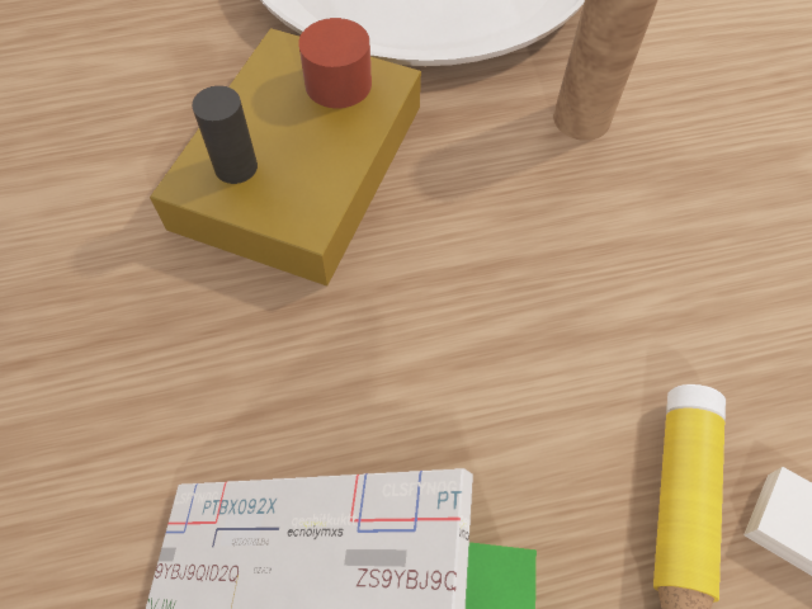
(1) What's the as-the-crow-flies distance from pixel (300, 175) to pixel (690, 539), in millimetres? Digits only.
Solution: 189
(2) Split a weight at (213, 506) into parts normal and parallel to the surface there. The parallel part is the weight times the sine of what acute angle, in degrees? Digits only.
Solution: 31
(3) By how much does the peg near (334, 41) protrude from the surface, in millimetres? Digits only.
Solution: 22
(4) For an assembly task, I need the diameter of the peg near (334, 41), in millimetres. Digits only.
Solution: 29
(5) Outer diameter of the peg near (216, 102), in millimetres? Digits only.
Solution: 17
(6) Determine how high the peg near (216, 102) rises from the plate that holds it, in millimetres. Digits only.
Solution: 35
